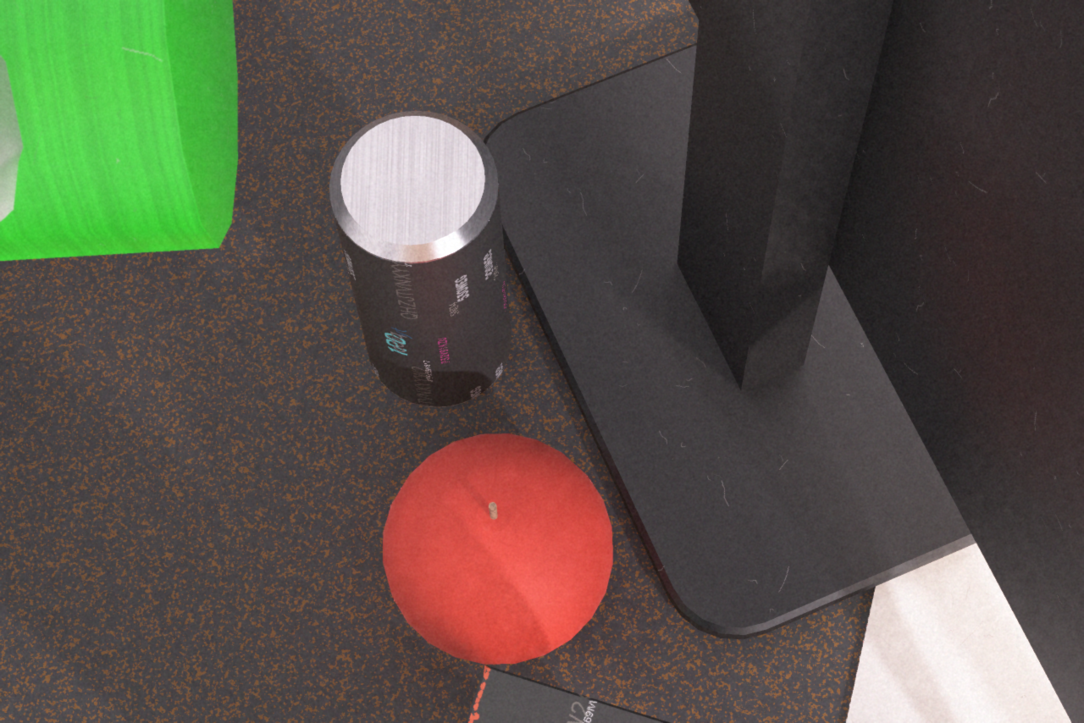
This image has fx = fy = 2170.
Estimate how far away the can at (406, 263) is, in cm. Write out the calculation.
Actual span ≈ 5.2 cm
Endpoints: (349, 278), (502, 240)
Span in pixels = √((502 − 349)² + (278 − 240)²) = 158 px
Distance = focal length × actual span ÷ span in pixels = 2170 × 5.2 ÷ 158 = 71.4 cm
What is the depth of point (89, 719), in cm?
75.1
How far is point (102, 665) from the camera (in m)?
0.76
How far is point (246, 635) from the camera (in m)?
0.76
